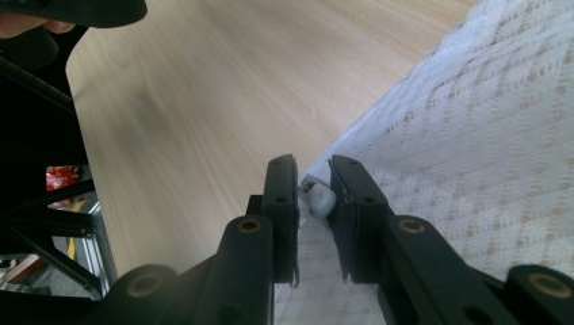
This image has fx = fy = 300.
Input: So how far away from us is the surface at (370,274) in this picture? Roughly is fine.
Output: 0.08 m
Input: Say the depth of the surface at (309,157). Roughly is fine.
Output: 0.14 m
Input: What distance is the surface at (259,233) from the camera at? Roughly is fine.
Output: 0.07 m
Input: what is distance between the surface at (370,274) and the surface at (202,14)
Roughly is fine.
Output: 0.21 m
Input: Which object lies further away from the lens, the surface at (67,179) or the surface at (202,14)?
Output: the surface at (67,179)
